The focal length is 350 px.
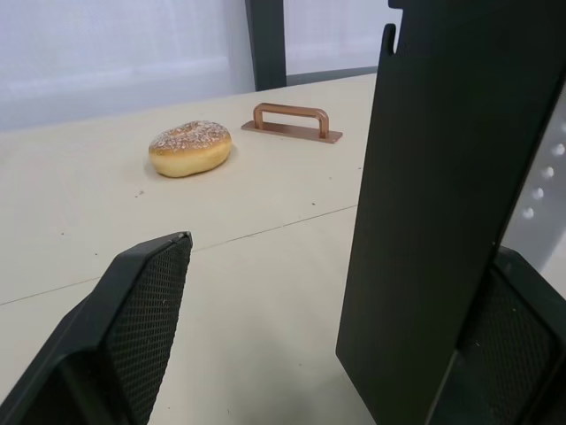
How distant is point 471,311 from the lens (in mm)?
77

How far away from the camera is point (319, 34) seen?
2.739ft

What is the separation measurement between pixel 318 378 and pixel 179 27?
0.718 metres

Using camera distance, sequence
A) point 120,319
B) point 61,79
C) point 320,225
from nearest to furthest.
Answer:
point 120,319
point 320,225
point 61,79

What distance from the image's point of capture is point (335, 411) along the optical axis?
6.14 inches

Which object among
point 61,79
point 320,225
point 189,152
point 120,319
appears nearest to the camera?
point 120,319

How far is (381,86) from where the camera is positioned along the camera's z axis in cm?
9.3

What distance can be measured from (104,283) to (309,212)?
23.8 centimetres

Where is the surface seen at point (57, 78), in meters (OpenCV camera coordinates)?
(-0.420, -0.246, 0.641)

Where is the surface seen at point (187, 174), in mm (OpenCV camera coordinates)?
(-98, -37, 362)

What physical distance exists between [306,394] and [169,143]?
0.916 feet

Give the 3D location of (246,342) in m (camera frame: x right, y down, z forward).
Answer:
(-0.019, 0.073, 0.189)

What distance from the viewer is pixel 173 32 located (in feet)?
2.248

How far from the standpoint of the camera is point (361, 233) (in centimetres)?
11.5

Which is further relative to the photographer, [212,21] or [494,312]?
[212,21]

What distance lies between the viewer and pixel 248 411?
15.8 cm

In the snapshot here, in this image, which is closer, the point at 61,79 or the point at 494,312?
the point at 494,312

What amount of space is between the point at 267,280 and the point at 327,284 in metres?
0.040

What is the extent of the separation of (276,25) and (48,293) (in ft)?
2.213

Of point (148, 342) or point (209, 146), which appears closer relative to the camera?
point (148, 342)

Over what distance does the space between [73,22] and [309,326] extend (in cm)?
69.6

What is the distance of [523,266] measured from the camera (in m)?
0.071

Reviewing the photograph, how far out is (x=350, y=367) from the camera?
6.07 inches
